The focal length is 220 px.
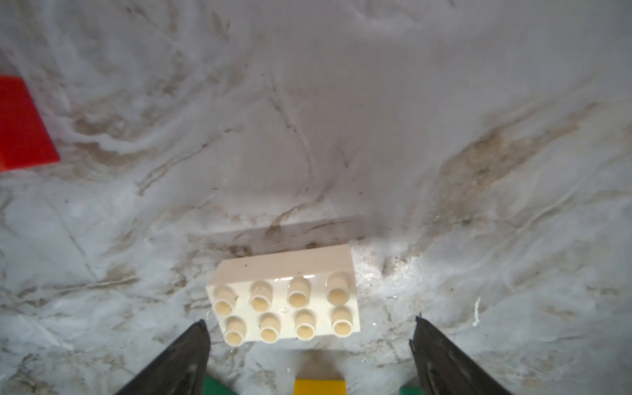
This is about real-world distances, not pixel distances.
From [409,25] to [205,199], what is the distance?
0.338ft

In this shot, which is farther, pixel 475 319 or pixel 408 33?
pixel 475 319

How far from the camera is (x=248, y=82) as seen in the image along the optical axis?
0.09m

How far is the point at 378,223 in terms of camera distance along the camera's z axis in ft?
0.34

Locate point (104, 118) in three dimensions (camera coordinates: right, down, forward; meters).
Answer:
(-0.088, -0.031, 0.093)

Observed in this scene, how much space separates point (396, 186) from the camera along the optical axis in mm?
98

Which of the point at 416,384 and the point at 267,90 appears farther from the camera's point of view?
the point at 416,384

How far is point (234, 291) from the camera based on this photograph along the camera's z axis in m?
0.09

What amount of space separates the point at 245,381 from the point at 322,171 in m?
0.14

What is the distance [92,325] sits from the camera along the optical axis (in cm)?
12.9

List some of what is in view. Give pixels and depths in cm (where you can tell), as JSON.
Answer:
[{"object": "red brick", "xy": [17, 124]}, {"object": "cream brick", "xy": [283, 298], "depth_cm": 9.4}]

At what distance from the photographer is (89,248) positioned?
4.43 inches

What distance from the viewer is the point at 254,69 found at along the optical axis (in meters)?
0.09

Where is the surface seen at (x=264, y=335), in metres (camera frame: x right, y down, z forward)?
(-0.023, 0.059, 0.100)

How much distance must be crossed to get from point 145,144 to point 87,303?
3.98 inches

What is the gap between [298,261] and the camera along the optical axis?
9.9cm

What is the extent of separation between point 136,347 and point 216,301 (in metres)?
0.09

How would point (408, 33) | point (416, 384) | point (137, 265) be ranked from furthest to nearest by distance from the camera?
point (416, 384) → point (137, 265) → point (408, 33)
